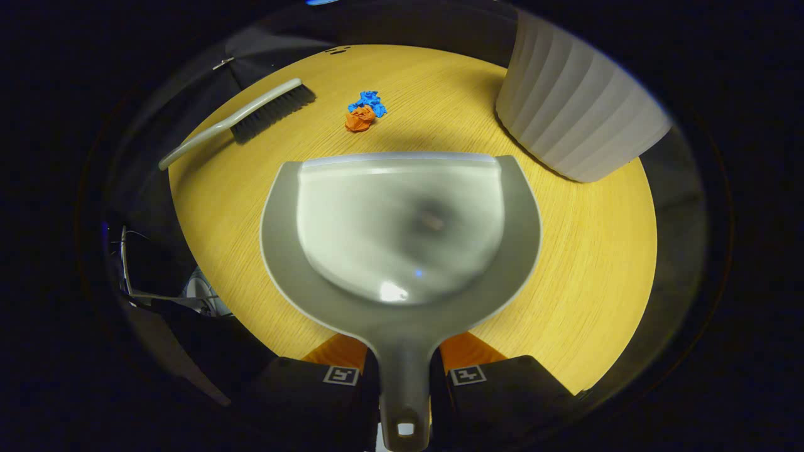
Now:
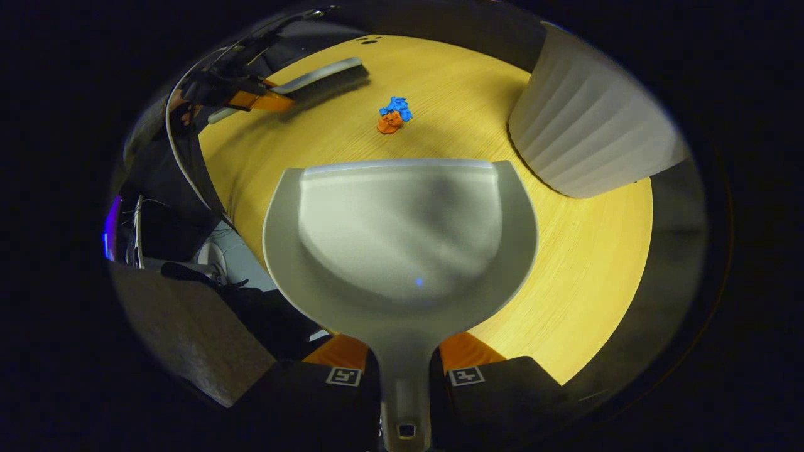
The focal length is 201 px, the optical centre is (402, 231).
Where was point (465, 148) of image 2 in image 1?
[453, 139]
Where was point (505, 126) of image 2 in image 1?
[493, 114]
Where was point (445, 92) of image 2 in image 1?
[419, 86]
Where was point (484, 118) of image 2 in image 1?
[468, 108]
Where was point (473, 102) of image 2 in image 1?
[452, 93]
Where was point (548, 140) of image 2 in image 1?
[549, 116]
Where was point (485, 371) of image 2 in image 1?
on the gripper
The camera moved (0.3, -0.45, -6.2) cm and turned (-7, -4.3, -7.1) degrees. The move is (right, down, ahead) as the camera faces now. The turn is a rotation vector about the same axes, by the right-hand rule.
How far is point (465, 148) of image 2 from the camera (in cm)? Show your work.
In image 1: (453, 139)
Lens distortion: too large to triangulate
Depth by eye ≈ 24.0 cm
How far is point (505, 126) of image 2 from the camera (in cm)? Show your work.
In image 1: (493, 114)
Lens distortion: too large to triangulate
Depth by eye ≈ 24.2 cm
